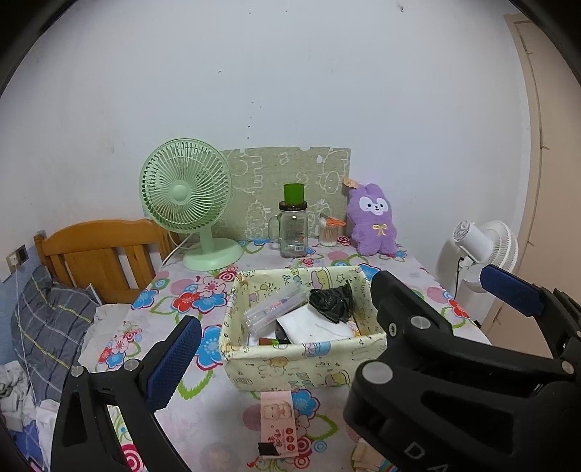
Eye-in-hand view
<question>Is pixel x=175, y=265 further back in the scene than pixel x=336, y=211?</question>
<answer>Nope.</answer>
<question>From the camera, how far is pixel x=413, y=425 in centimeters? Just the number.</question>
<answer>3.2</answer>
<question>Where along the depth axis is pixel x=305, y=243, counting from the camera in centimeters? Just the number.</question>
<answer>57.2</answer>
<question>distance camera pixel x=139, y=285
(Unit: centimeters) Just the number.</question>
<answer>71.5</answer>
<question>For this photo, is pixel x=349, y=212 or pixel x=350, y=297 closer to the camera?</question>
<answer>pixel x=350, y=297</answer>
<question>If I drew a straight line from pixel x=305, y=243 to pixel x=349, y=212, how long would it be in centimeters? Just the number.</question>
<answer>16.7</answer>
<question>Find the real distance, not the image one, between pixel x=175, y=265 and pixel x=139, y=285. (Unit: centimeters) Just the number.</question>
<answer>32.9</answer>
